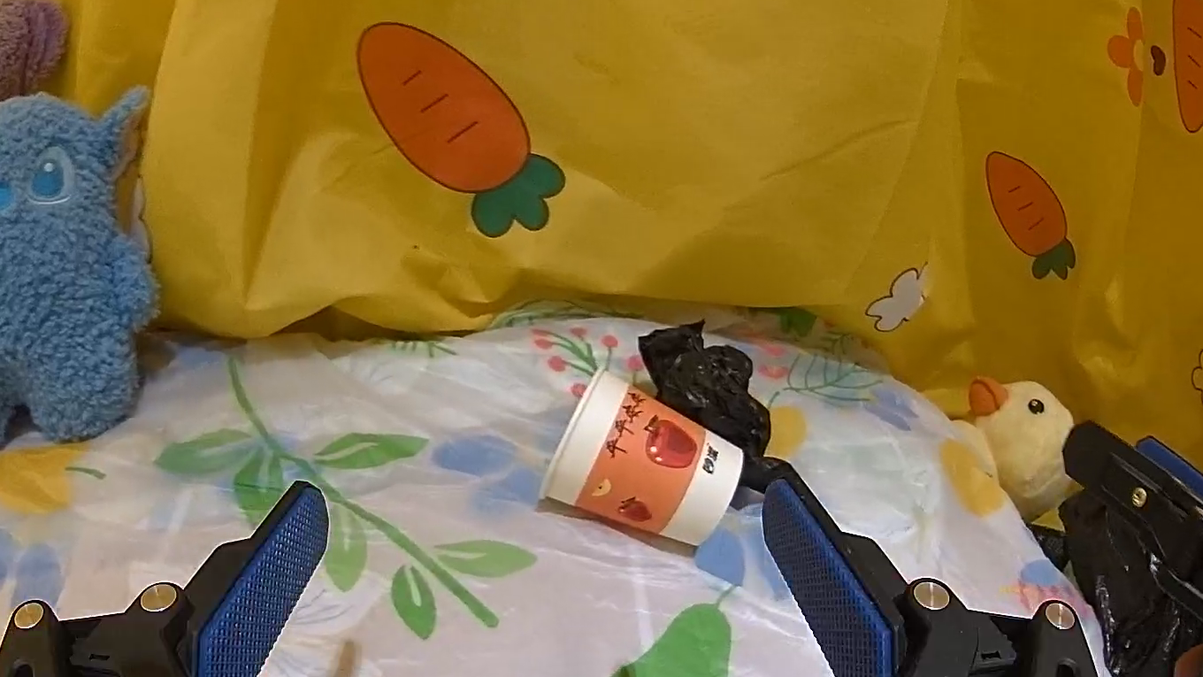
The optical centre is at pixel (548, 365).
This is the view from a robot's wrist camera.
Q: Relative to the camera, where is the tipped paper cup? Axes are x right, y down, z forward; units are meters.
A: 0.041, 0.060, 0.224
